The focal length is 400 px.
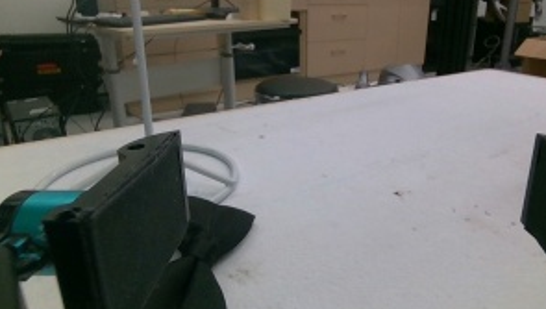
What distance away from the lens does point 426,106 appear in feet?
1.54

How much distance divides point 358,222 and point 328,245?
29 mm

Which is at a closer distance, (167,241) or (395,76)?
(167,241)

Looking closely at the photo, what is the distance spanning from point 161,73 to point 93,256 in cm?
191.3

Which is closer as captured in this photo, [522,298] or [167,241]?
[167,241]

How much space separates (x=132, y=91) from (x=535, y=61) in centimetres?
202.0

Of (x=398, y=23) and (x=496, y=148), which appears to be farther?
(x=398, y=23)

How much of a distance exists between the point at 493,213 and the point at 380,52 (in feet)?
10.67

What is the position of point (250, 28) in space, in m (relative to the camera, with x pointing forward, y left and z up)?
(1.601, 0.086, 0.504)

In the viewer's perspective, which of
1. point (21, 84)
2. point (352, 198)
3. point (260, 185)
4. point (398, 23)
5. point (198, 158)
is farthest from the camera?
point (398, 23)

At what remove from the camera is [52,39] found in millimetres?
2397

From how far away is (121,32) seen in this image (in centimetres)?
132.1

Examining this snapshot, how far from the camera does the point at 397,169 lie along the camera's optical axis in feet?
1.03

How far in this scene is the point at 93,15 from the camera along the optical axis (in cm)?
162.0

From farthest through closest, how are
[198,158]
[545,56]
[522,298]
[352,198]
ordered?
[545,56] > [198,158] > [352,198] > [522,298]

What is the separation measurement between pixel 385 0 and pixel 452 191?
3217 millimetres

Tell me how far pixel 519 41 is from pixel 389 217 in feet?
12.77

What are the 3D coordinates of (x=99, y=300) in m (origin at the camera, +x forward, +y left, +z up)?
(0.065, 0.026, -0.022)

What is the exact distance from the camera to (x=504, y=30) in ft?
10.65

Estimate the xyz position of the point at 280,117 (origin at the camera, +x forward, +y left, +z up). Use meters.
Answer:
(0.440, -0.009, 0.041)

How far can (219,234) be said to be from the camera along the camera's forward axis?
0.720ft

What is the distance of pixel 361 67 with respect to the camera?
3.24 m

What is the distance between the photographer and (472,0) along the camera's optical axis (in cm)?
135.3
